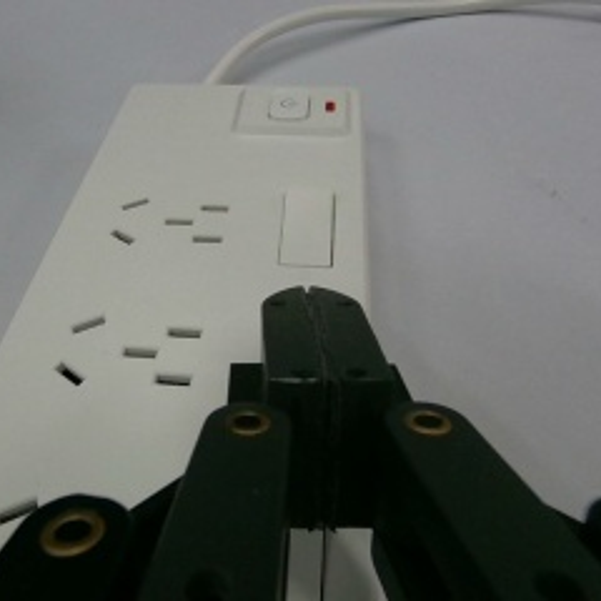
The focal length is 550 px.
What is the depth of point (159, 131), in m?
0.180
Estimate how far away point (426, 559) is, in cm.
6.2
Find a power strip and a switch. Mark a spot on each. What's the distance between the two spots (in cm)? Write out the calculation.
Power strip: at (214, 219), depth ≈ 15.0 cm
Switch: at (306, 244), depth ≈ 14.1 cm
Difference across the image ≈ 2.6 cm
Depth difference = 15.0 − 14.1 = 0.9 cm
Total distance = √(difference across the image² + depth difference²) = √(2.6² + 0.9²) = 2.8 cm
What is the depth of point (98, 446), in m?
0.107
